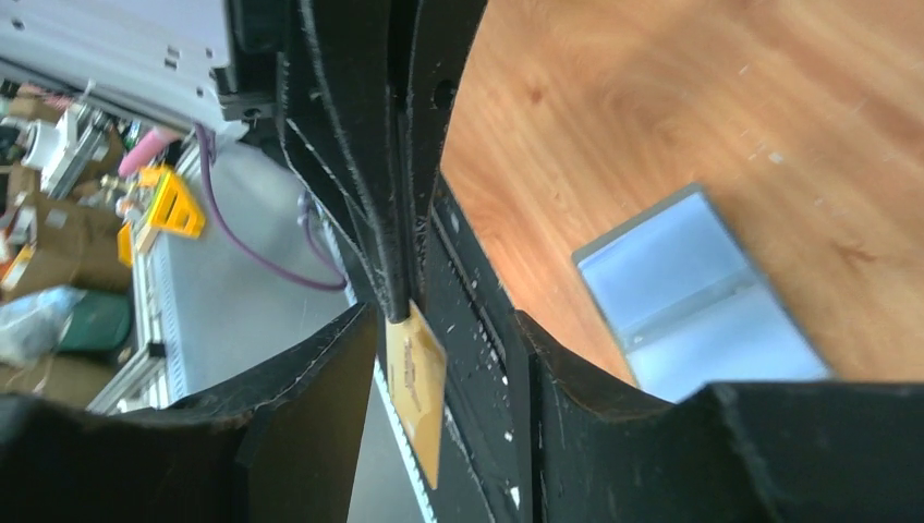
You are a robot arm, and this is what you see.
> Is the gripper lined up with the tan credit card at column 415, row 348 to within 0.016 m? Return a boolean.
False
